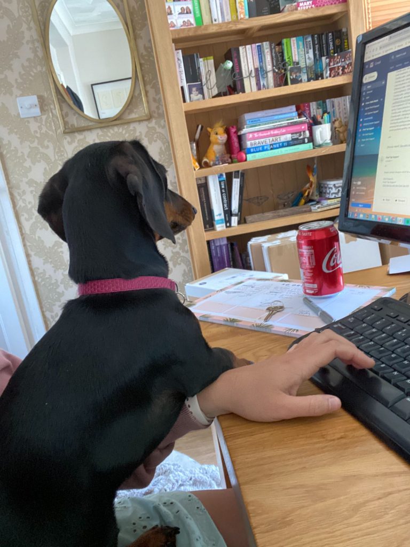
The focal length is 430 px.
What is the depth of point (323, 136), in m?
1.977
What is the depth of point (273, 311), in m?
0.812
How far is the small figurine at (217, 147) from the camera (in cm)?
201.0
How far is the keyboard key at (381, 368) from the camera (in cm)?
48.6
